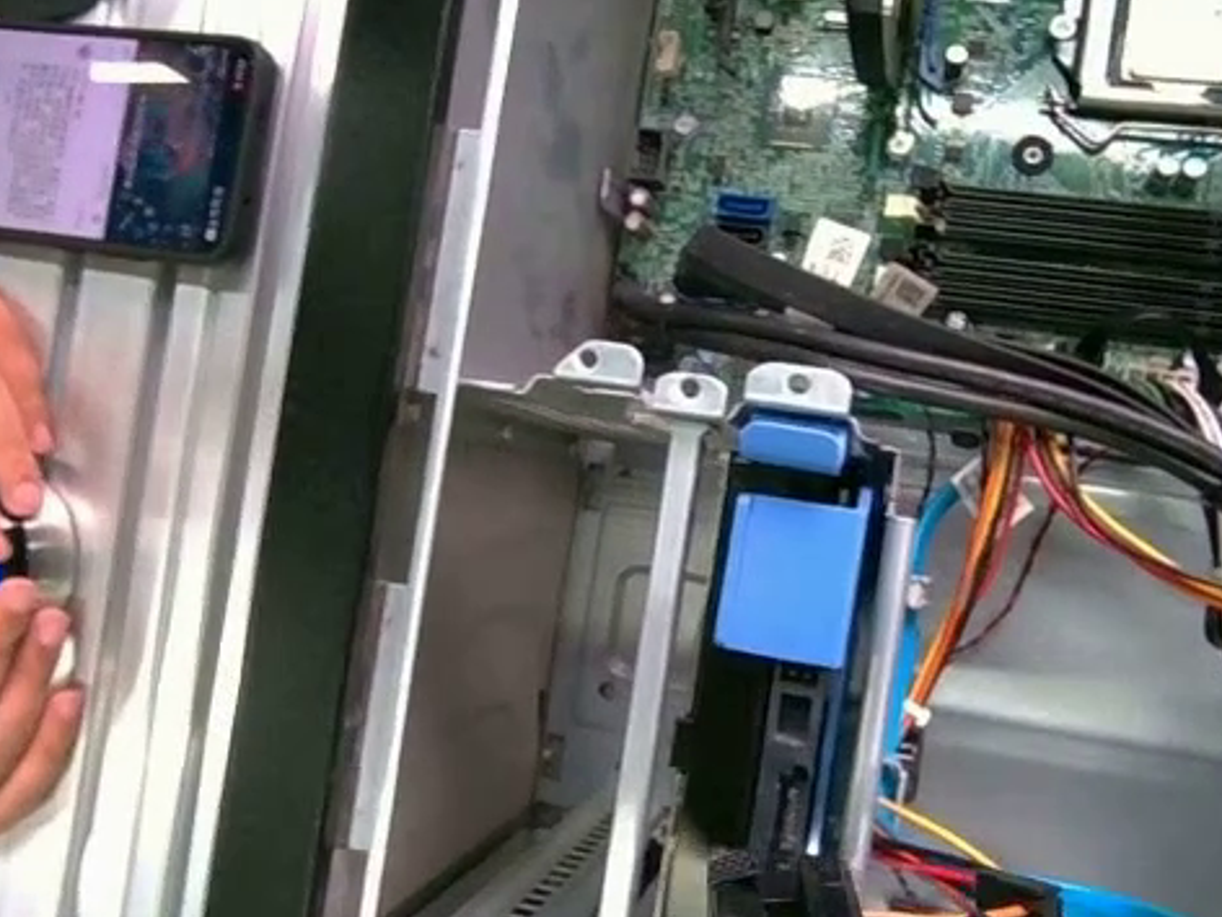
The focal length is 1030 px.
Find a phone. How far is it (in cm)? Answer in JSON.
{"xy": [115, 141], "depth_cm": 36.2}
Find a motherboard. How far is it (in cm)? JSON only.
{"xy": [1055, 99], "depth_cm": 30.2}
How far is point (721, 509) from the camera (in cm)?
18.6
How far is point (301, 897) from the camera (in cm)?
16.3
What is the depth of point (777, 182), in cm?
31.6
